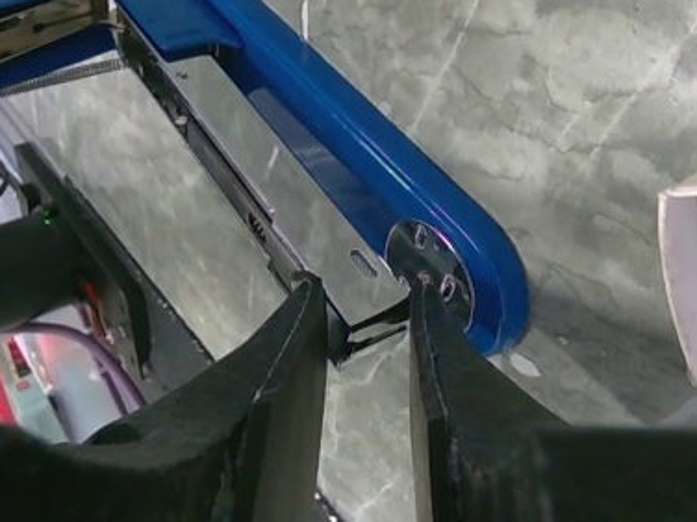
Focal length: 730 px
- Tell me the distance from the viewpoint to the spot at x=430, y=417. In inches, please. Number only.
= 3.4
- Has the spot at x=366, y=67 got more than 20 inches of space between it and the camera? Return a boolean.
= False
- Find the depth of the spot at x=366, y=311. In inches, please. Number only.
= 5.9
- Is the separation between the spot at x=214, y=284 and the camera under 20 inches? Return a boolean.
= True
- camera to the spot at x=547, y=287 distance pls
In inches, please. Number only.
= 5.6
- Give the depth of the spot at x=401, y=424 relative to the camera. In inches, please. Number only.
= 8.5
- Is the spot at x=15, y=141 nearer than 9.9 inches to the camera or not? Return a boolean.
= False
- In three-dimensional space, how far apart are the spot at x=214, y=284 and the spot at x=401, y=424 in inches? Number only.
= 4.8
